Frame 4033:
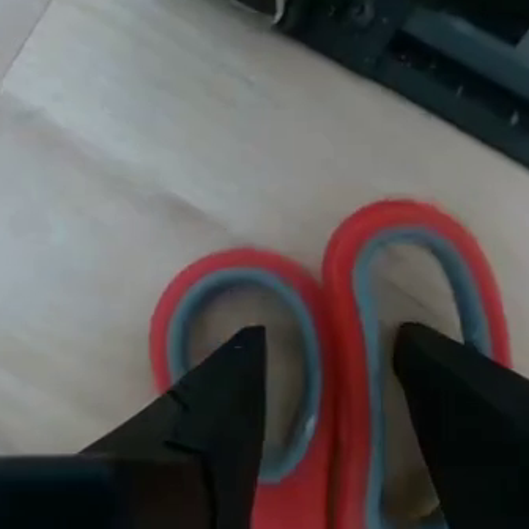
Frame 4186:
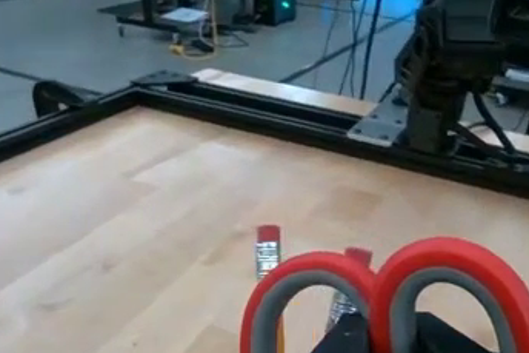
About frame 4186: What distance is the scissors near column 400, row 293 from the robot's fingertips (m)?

About 0.015 metres.

